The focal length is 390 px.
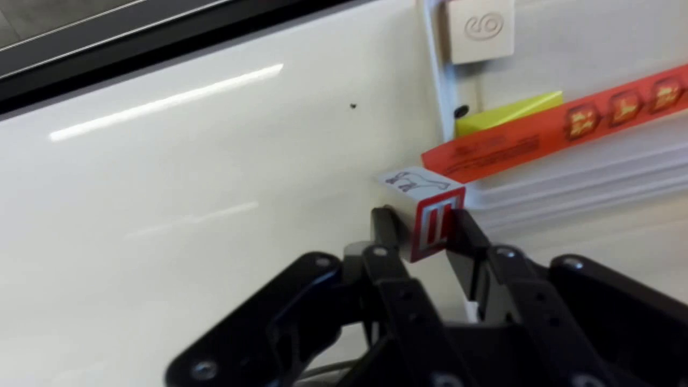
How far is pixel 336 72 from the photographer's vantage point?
0.251 meters

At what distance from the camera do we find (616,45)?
22.6 cm

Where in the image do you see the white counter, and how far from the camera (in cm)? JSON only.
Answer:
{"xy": [225, 183], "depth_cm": 29.1}

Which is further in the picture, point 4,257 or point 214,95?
point 4,257

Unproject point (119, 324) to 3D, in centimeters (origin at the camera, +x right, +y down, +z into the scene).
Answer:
(-21.2, 12.1, 36.6)

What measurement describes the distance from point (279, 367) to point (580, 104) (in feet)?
0.732

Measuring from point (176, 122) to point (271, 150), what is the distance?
0.066 metres

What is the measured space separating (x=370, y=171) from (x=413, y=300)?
0.648 feet

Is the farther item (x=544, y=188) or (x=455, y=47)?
(x=544, y=188)

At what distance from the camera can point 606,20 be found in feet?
0.733

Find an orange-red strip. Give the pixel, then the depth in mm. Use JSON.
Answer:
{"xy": [554, 131], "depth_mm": 227}

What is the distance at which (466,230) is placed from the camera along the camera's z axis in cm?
14.5

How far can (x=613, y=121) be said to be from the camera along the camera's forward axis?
228 mm

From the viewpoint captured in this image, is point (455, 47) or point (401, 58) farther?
point (401, 58)

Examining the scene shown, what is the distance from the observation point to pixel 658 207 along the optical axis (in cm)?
26.9

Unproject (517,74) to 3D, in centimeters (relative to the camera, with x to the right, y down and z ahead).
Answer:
(10.1, -7.1, 23.3)

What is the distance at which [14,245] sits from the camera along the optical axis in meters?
0.316

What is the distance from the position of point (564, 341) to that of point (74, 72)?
35.6 centimetres

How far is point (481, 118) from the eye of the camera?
24.0cm

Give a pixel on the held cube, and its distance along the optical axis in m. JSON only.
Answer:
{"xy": [424, 201], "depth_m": 0.153}
